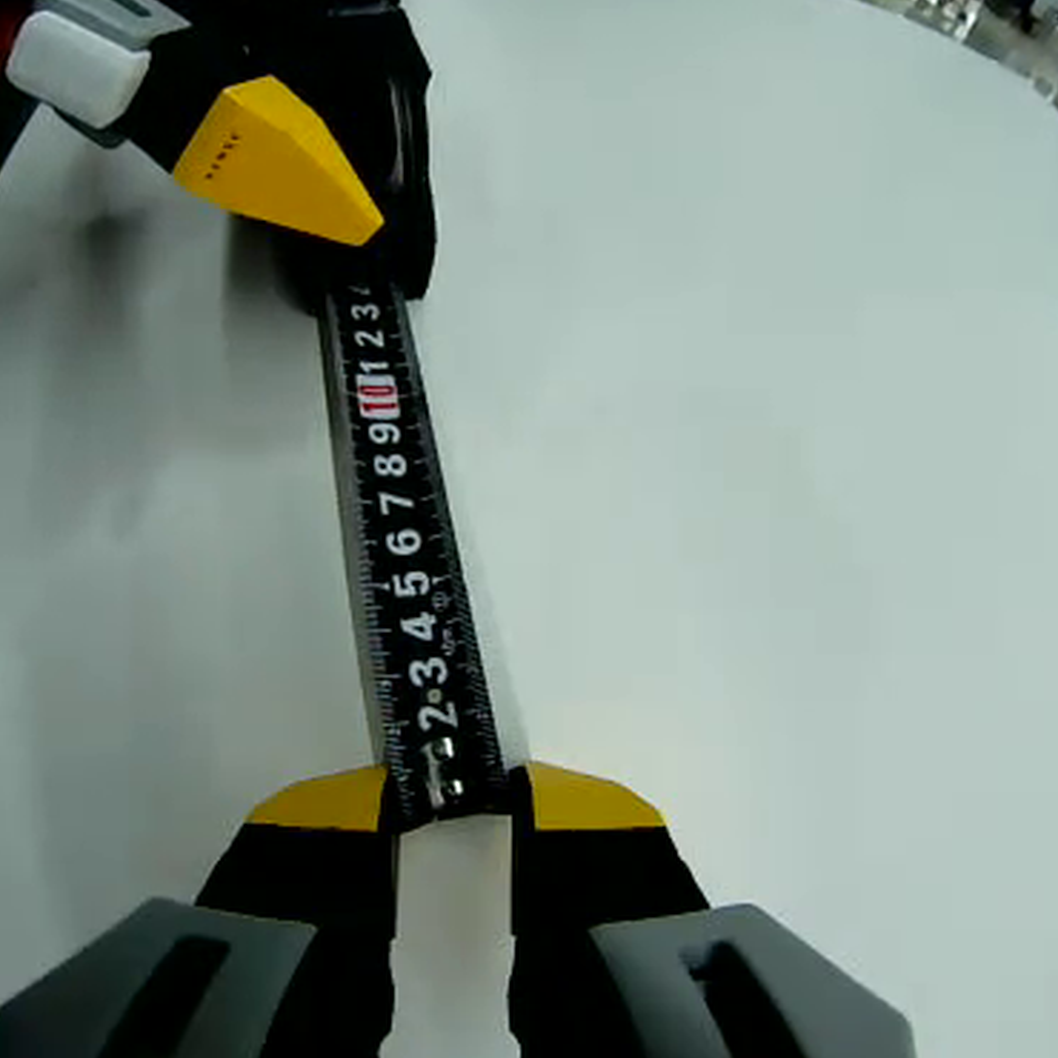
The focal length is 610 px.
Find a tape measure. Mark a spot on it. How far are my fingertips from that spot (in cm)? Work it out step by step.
Where the fingertips would meet: pixel (472, 744), depth ~ 12.5 cm
Tape measure: pixel (427, 684), depth ~ 11.5 cm
Forward = object depth - fingertip depth = 11.5 - 12.5 = -1.0 cm
Right of the fingertips ~ -0.9 cm
Down from the fingertips ~ -1.9 cm
Total distance = sqrt(forward**2 + right**2 + down**2) = sqrt((-1.0)**2 + (-0.9)**2 + (-1.9)**2) = 2.3 cm
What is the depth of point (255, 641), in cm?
14.1
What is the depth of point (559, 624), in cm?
14.3
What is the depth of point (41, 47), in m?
0.09
